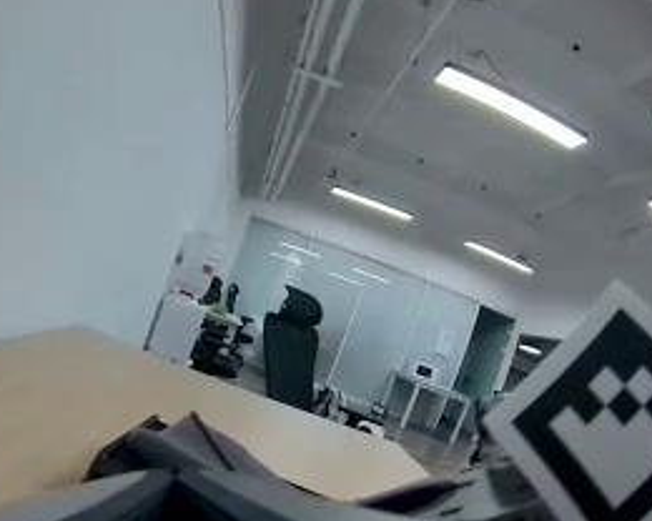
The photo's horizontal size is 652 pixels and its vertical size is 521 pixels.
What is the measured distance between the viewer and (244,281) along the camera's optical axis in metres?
4.30

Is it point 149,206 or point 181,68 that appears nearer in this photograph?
point 181,68

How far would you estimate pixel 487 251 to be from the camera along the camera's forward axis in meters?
5.26

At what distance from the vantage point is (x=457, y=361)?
5.09 m

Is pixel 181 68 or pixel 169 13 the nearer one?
pixel 169 13

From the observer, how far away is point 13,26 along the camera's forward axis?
0.35 meters

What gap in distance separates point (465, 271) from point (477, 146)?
1700mm

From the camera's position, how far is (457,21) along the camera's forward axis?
267.0 centimetres

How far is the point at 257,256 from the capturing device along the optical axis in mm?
4365

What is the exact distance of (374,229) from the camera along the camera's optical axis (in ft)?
15.84

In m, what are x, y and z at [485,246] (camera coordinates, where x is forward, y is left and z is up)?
(5.200, -2.067, 0.188)

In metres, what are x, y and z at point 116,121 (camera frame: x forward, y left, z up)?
(0.792, 0.477, 0.354)

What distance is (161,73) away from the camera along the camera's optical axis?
0.98 m

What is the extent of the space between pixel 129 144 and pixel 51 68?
1.486 ft

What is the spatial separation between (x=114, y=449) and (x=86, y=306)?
0.86m

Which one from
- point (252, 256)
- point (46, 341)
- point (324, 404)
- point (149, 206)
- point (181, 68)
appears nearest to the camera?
point (46, 341)

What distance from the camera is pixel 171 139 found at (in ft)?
4.25

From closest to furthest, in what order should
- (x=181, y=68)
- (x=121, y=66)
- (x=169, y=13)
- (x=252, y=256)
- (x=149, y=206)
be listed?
(x=121, y=66)
(x=169, y=13)
(x=181, y=68)
(x=149, y=206)
(x=252, y=256)

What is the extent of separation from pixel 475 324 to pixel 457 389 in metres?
0.87

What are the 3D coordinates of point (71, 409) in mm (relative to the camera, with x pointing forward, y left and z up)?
(410, 334, -210)

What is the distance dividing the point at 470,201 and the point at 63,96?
5303 millimetres

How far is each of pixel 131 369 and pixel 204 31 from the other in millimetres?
1221

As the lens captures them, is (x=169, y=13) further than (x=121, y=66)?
Yes
